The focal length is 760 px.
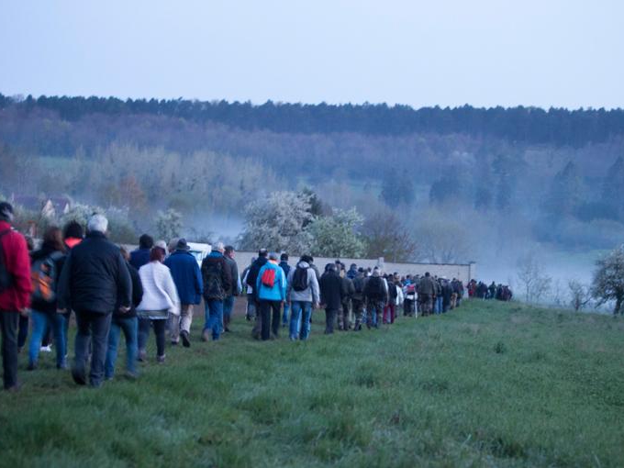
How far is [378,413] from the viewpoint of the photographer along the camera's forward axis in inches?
316

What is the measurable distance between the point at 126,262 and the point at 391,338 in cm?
1008

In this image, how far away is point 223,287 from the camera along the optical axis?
15.6 m

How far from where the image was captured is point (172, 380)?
8614 mm

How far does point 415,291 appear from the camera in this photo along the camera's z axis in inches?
1303

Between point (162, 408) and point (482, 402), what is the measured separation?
4496 millimetres

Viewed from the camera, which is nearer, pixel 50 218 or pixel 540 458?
pixel 540 458

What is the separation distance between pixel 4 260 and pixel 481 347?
40.8ft

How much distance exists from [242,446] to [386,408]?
2.37 m

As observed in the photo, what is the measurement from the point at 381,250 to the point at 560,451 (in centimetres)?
6715

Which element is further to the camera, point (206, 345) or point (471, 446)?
point (206, 345)

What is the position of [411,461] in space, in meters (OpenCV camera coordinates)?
(0.82, 1.86, 6.24)

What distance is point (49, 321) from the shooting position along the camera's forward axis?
415 inches

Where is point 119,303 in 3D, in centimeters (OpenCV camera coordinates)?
(-235, 85, 937)

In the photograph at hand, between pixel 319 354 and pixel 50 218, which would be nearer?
pixel 319 354

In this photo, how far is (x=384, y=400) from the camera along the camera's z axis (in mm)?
8718

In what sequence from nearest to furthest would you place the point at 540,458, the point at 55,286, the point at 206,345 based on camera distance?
the point at 540,458
the point at 55,286
the point at 206,345

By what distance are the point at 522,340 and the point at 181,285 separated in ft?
37.3

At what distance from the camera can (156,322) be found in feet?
37.3

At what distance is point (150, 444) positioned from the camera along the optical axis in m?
5.96

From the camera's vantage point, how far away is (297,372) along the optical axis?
421 inches

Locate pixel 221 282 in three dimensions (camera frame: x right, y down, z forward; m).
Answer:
(-1.83, 0.98, 15.52)

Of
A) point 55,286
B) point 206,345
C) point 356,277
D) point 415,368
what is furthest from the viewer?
point 356,277
